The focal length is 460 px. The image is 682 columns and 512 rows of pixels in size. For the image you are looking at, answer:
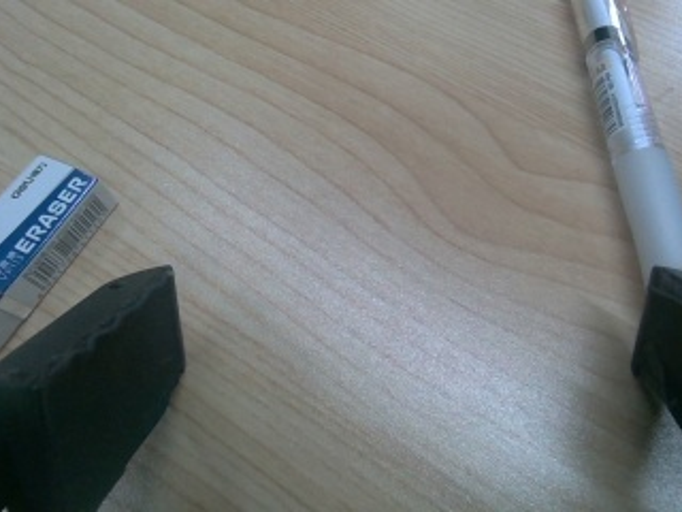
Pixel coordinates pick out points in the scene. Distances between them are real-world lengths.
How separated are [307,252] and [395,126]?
44 millimetres

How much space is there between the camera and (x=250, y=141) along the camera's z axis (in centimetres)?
12.4

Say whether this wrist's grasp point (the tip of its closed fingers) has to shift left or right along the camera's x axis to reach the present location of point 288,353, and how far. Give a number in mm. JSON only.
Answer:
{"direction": "left", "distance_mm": 26}

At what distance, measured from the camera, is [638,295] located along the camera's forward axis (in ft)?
0.326

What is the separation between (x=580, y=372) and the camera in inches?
3.65

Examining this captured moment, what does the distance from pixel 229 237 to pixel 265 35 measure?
0.071 meters

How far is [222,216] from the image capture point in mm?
114

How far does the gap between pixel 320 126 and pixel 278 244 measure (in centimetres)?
3.7

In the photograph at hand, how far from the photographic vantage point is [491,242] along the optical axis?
0.107 metres

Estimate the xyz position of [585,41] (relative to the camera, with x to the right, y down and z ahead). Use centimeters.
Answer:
(7.0, -6.1, 12.8)

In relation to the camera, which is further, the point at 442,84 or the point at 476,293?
the point at 442,84

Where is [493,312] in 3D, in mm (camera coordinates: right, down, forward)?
(33, 12, 100)

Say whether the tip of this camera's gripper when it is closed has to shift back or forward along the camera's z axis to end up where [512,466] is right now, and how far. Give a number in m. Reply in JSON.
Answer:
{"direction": "back", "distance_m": 0.026}

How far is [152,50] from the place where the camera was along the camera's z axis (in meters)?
0.143

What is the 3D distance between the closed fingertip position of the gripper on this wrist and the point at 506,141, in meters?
0.047

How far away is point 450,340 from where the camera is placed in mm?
98

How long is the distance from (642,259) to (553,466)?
0.049m

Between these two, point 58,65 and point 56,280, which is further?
point 58,65

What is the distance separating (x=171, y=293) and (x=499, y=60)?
112 mm

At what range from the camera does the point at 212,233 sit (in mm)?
113

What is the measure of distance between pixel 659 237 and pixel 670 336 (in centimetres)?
3.4

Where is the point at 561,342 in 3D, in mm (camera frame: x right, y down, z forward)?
(47, 18, 96)

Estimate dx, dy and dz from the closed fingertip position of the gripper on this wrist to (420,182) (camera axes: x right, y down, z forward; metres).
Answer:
(0.005, -0.025, 0.004)

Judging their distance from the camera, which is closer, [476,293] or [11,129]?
[476,293]

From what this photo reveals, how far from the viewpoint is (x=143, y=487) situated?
0.089 meters
